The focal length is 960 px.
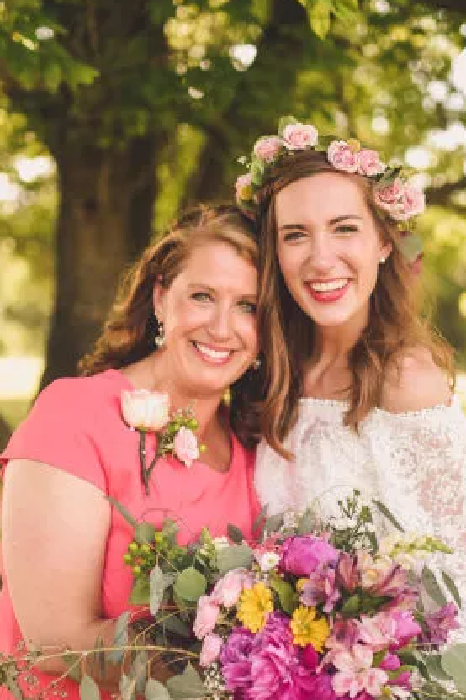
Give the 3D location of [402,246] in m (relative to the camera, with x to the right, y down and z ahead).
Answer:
(0.57, -0.35, 3.27)

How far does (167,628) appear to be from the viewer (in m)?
2.31

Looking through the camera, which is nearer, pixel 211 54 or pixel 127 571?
pixel 127 571

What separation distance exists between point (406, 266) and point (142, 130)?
5.96 ft

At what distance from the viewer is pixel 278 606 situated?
87.1 inches

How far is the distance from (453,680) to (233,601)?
2.02 feet

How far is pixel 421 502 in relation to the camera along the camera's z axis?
2.89m

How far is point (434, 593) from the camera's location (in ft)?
7.72

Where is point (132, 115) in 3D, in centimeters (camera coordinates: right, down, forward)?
(-47, -110, 461)

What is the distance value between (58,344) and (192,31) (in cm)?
261

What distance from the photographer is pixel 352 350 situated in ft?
10.8

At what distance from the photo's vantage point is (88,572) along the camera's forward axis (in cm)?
250

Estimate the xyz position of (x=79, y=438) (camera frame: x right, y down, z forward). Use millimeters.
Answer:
(-414, 240, 2603)

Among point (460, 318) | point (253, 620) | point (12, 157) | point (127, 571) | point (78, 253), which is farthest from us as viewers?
point (460, 318)

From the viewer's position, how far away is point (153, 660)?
2.32 meters

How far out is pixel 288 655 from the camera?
2.09 meters

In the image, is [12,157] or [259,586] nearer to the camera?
[259,586]

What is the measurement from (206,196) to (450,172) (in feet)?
8.52

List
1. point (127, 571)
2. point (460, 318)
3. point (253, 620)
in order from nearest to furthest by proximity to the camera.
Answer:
point (253, 620) → point (127, 571) → point (460, 318)

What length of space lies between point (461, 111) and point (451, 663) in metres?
5.13

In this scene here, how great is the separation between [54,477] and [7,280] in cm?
4338

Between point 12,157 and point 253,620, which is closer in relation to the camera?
point 253,620

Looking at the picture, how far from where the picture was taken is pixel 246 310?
303 centimetres
